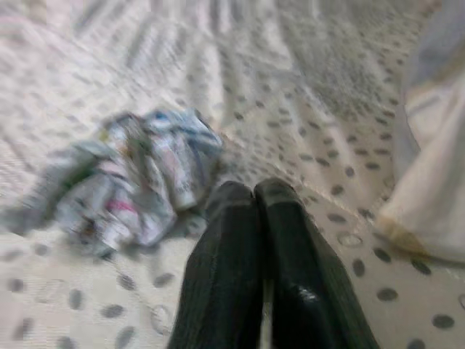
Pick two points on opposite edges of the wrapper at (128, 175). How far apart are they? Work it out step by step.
Actual size: about 9.5 cm
Opposite edges: (67, 235), (196, 111)
Apparent size = sqrt((196 - 67)^2 + (235 - 111)^2) = 179 px
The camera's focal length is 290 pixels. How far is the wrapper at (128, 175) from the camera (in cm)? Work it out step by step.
Depth = focal length * actual size / apparent size = 290 * 9.5 / 179 = 15.4 cm
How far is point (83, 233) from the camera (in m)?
0.139
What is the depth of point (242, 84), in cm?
23.7
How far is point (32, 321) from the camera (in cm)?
12.0
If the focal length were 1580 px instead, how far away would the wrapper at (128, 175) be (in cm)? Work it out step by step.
Depth = focal length * actual size / apparent size = 1580 * 9.5 / 179 = 83.9 cm
